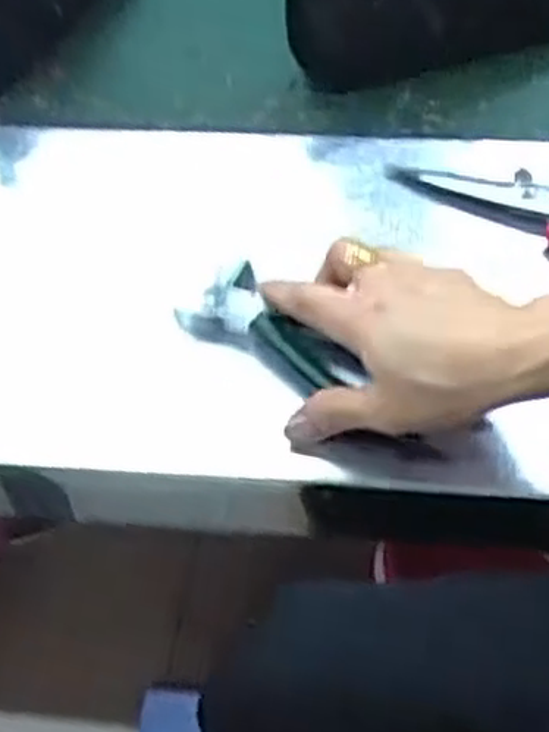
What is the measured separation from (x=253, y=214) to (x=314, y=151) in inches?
2.24

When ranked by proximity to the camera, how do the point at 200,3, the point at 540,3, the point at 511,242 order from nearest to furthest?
the point at 511,242, the point at 540,3, the point at 200,3

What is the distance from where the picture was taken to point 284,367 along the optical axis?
1.651 feet

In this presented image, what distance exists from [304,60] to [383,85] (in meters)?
0.053

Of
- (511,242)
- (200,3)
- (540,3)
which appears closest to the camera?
(511,242)

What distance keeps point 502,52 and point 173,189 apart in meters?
0.232

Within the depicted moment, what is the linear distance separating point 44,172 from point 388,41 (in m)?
0.231

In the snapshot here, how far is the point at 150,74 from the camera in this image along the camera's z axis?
0.685 metres

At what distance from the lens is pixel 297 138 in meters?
0.599

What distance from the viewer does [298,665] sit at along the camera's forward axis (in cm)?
38.9

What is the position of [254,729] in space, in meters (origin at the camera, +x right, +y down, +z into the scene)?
(-0.008, 0.145, 0.384)

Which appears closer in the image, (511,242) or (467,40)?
(511,242)

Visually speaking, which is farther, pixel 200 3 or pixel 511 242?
pixel 200 3

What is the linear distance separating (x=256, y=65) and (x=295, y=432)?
0.325 m

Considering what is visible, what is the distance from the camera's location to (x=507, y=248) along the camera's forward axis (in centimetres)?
53.4

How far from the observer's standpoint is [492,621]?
0.400 metres

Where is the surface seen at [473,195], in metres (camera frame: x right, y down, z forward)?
(0.112, -0.095, 0.555)

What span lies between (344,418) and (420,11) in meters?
0.292

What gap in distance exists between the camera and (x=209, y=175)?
628 millimetres

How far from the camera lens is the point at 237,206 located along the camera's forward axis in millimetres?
626

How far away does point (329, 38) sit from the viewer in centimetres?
62.4

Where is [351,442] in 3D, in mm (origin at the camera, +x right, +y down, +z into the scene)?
(38, 37, 476)
